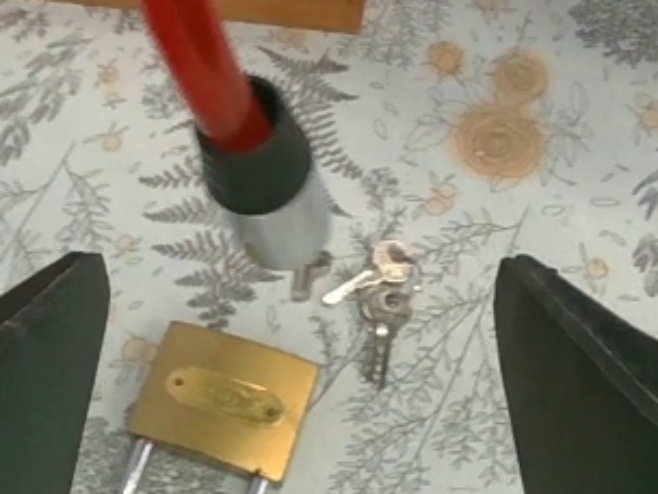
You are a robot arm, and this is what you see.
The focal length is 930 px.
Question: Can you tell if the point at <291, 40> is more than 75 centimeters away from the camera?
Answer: no

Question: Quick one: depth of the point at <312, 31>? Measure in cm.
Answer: approximately 48 centimeters

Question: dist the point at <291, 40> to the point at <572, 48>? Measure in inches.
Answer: approximately 6 inches

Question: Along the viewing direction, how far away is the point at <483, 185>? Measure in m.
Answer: approximately 0.44 meters

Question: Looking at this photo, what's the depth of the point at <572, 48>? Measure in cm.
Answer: approximately 47 centimeters

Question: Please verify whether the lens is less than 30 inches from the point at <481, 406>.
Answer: yes

